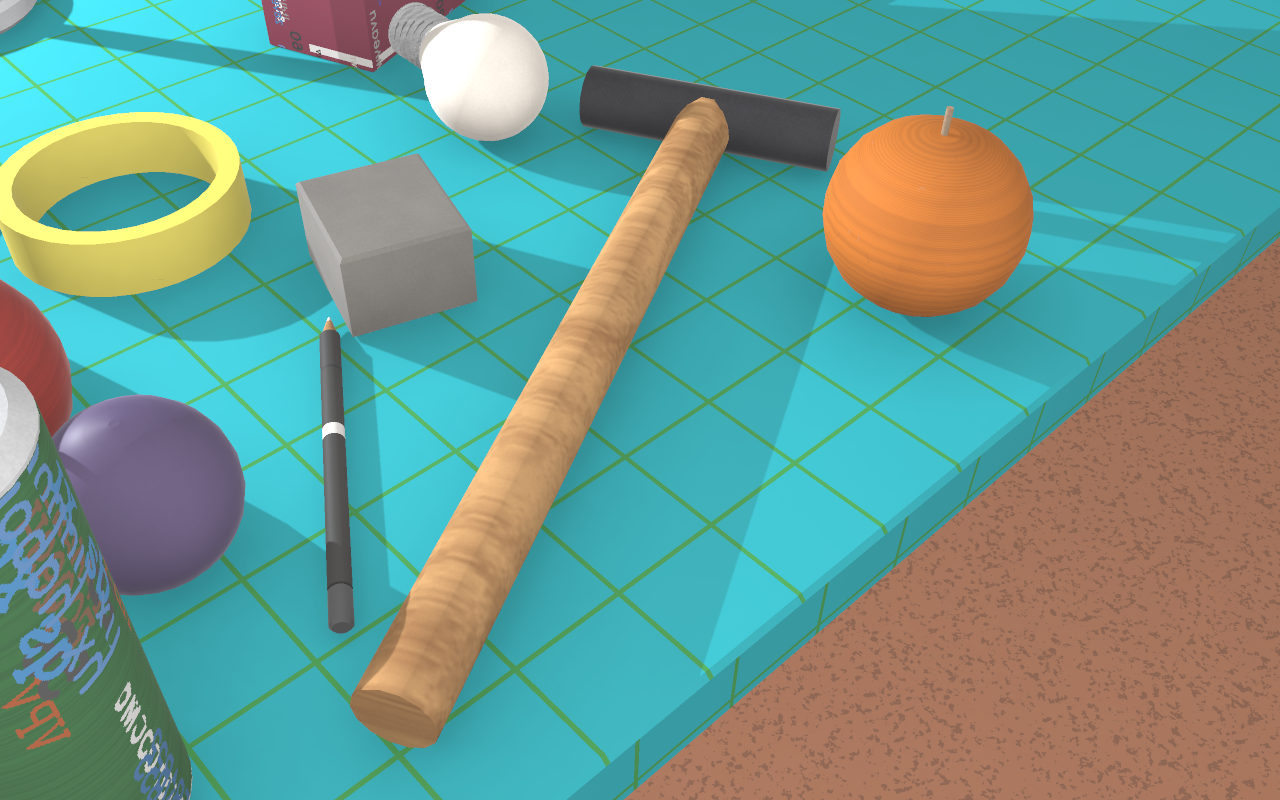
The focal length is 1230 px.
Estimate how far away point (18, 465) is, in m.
0.220
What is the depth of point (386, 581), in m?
0.366
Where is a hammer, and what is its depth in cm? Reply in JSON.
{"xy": [570, 381], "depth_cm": 39.5}
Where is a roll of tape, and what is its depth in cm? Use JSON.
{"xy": [130, 249], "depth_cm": 44.8}
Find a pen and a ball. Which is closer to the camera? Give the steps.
Pen: pixel (335, 485), depth ≈ 38.4 cm
Ball: pixel (153, 488), depth ≈ 32.6 cm
Comparison: 32.6 < 38.4
Answer: ball
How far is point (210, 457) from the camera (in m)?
0.340
